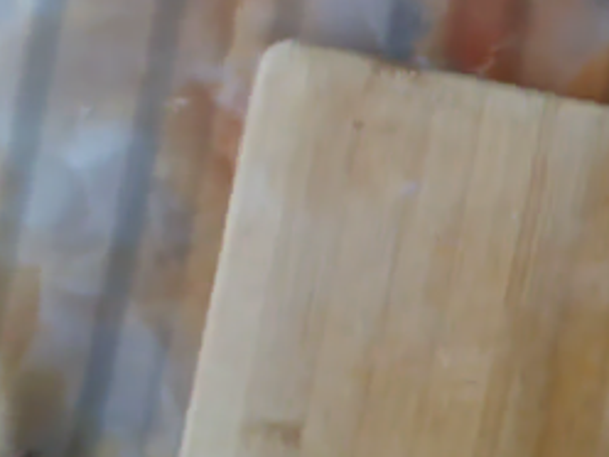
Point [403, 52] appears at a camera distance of 38.9 cm.
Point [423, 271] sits 37.4 cm from the camera.
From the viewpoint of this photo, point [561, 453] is 37.3 cm away.
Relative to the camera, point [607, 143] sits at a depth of 36.8 cm.
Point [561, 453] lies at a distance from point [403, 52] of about 15.0 cm.
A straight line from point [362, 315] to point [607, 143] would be 10.2 cm long.
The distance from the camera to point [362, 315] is 37.6 cm.
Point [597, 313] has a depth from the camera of 37.0 cm.
